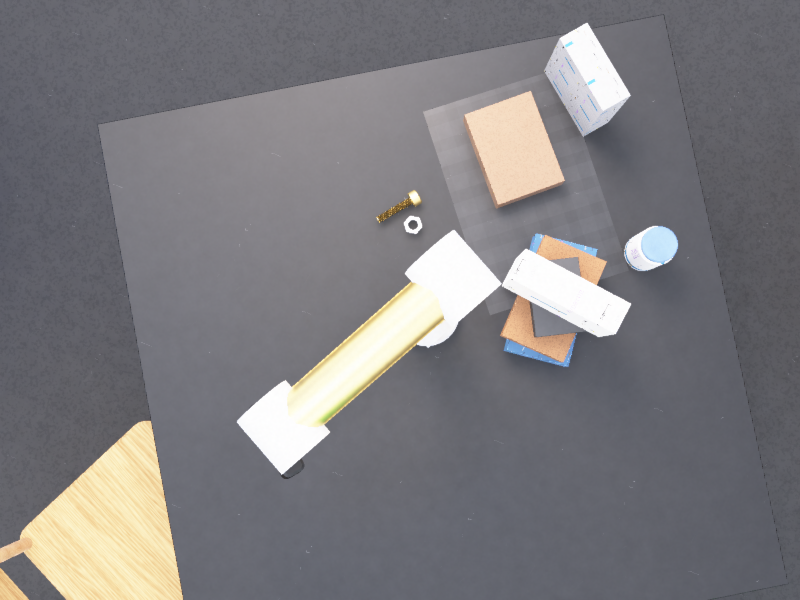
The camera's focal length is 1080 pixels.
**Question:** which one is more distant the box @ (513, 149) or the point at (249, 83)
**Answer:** the point at (249, 83)

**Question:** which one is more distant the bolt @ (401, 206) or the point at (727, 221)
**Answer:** the point at (727, 221)

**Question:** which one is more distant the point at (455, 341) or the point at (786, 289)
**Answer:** the point at (786, 289)

